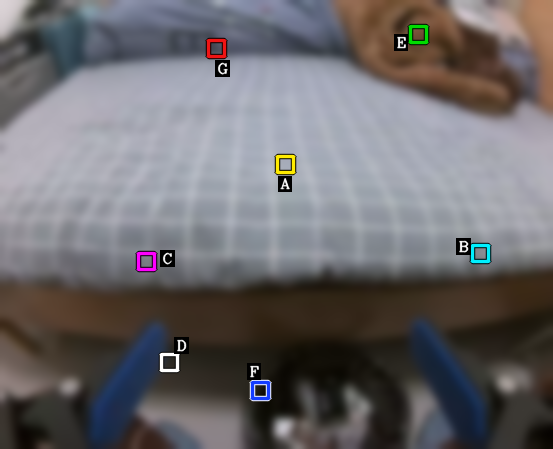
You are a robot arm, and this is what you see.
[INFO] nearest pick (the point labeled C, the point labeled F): point labeled C
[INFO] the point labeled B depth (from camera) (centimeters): 34.9
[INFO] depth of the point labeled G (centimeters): 91.0
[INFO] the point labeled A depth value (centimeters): 42.4
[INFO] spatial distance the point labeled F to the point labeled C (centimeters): 28.6
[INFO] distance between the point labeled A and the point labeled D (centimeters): 61.0
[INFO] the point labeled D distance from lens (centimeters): 71.1
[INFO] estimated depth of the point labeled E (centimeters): 75.7
